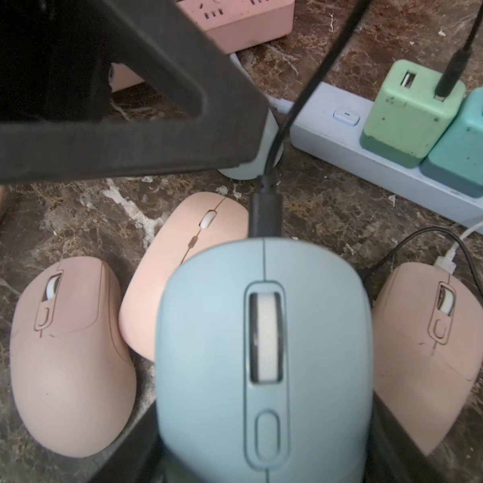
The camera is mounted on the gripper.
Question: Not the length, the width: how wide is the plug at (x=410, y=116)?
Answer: About 0.039 m.

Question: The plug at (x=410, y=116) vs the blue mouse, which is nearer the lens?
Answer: The blue mouse.

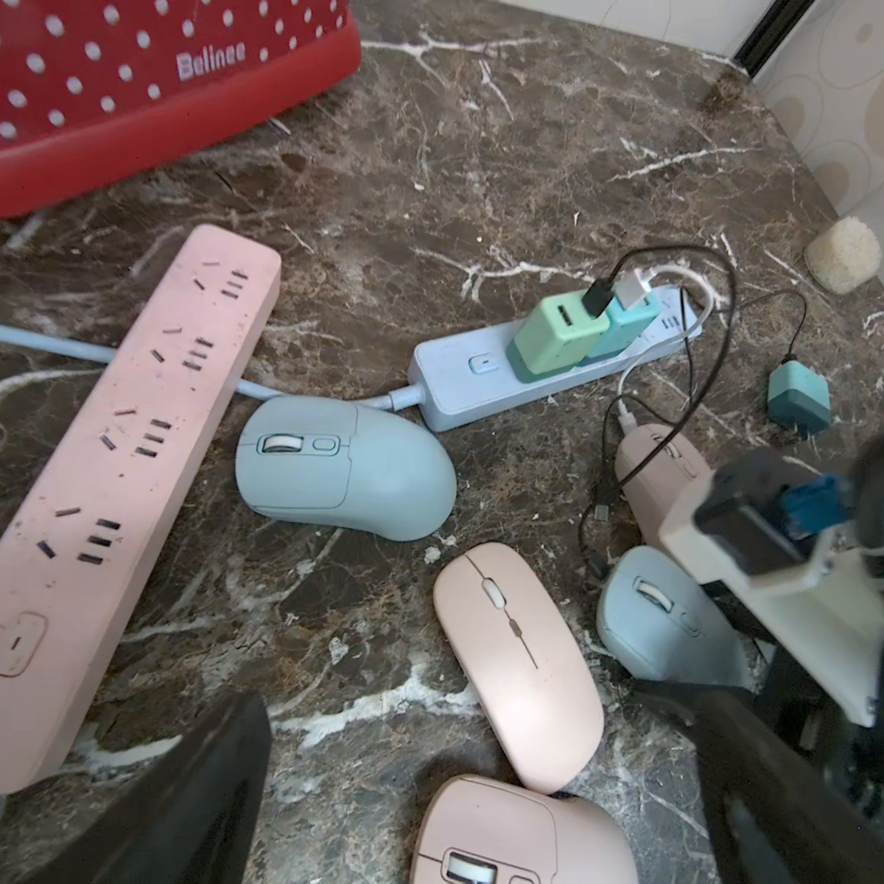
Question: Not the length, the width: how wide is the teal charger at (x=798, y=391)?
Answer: About 0.047 m.

